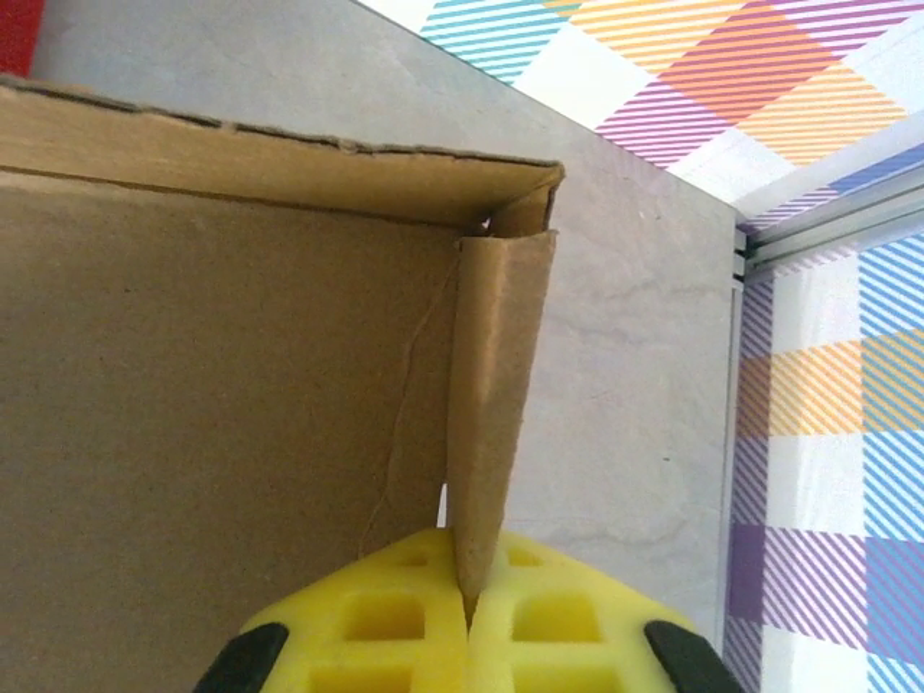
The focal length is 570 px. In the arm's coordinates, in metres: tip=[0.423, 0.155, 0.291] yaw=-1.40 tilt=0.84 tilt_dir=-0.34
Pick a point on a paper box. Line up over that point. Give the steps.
Paper box: pixel (217, 376)
Going straight down, the gripper lands at: (239, 512)
Gap right in the picture: about -0.038 m
Gap up in the picture: about 0.032 m
Picture right, in the arm's axes = (cos(yaw), sin(yaw)) = (cos(-1.40), sin(-1.40)) = (0.170, -0.985)
Picture up, in the arm's axes = (-sin(yaw), cos(yaw)) = (0.985, 0.170)
Move = gap right * picture right + gap up * picture up = -0.038 * (0.170, -0.985) + 0.032 * (0.985, 0.170) = (0.025, 0.043) m
Goal = tip + move = (0.423, 0.155) + (0.025, 0.043) = (0.448, 0.198) m
Distance to move = sqrt(0.025^2 + 0.043^2) = 0.050 m
Lined up to begin with (within 0.02 m)? 0.050 >= 0.02, so no
